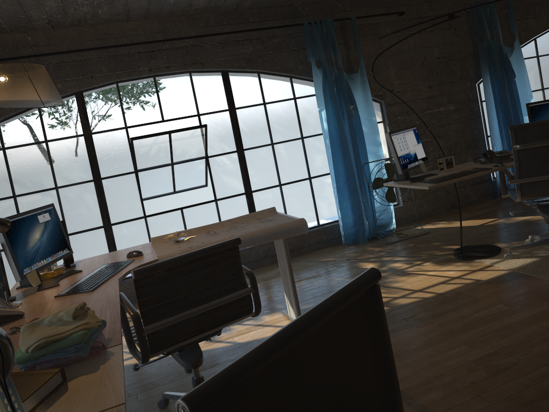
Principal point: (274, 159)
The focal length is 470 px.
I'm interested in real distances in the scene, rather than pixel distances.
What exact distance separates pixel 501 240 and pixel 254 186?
40.5 feet

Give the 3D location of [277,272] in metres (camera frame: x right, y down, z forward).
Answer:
(0.03, 1.04, 4.39)

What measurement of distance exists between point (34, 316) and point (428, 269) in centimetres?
283

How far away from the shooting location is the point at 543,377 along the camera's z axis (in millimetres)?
2079

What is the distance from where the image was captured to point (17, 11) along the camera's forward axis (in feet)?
11.5

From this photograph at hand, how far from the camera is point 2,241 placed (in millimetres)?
2241

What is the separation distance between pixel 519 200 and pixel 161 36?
10.8 feet

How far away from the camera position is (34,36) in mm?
4046

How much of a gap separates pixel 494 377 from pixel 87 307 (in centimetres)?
179

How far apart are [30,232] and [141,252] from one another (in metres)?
0.58

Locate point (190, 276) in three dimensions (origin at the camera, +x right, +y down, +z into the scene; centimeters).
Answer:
(-36, 49, 202)

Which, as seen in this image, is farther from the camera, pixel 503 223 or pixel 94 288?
pixel 503 223

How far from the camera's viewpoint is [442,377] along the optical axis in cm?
223

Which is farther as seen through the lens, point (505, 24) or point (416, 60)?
point (505, 24)

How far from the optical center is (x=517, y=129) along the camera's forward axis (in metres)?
3.28

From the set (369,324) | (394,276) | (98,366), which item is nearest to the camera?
(369,324)

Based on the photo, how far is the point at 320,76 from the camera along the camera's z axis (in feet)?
15.8

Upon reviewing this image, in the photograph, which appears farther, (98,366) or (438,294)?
(438,294)

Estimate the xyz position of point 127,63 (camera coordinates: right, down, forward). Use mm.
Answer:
(-1330, -879, 4292)

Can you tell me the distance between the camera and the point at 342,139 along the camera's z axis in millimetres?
4736

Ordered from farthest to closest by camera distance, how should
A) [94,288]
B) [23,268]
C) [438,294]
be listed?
[438,294]
[23,268]
[94,288]

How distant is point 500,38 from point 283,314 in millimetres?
4176

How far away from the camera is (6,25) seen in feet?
12.3
